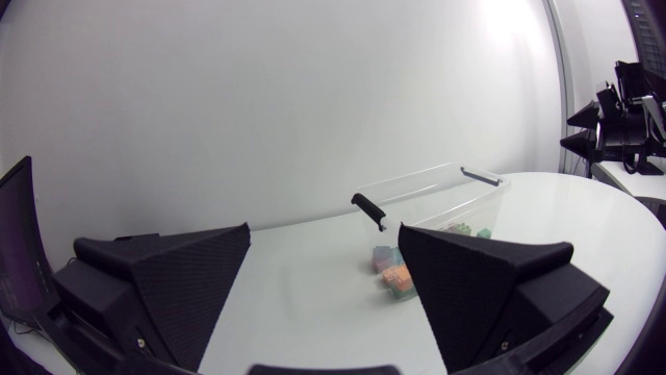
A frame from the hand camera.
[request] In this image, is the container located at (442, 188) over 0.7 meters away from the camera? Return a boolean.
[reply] False
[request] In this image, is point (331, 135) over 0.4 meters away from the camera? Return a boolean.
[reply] True
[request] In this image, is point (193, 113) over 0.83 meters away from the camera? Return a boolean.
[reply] False
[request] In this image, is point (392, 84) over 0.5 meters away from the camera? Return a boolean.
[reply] True
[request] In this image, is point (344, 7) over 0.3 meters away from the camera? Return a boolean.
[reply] True
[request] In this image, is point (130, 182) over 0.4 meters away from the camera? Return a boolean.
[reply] True
